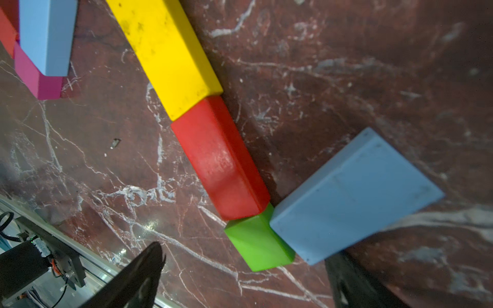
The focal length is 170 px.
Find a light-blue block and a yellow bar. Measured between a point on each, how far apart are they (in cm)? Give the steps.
Light-blue block: at (367, 188), depth ≈ 6.5 cm
Yellow bar: at (156, 27), depth ≈ 8.0 cm
Offset across the image ≈ 10.9 cm
Depth offset = 8.0 − 6.5 = 1.5 cm
Total distance = √(offset across the image² + depth offset²) = √(10.9² + 1.5²) = 11.0 cm
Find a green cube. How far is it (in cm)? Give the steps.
Pixel: (262, 248)
Opposite edges: (248, 217), (272, 267)
Span in the image = √((272 − 248)² + (267 − 217)²) = 55 px
Physical span ≈ 3.1 cm
Distance from the camera = focal length × physical span / span in the image = 170 × 3.1 / 55 = 9.6 cm
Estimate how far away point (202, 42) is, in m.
0.089
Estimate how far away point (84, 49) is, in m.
0.125
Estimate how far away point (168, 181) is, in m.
0.134
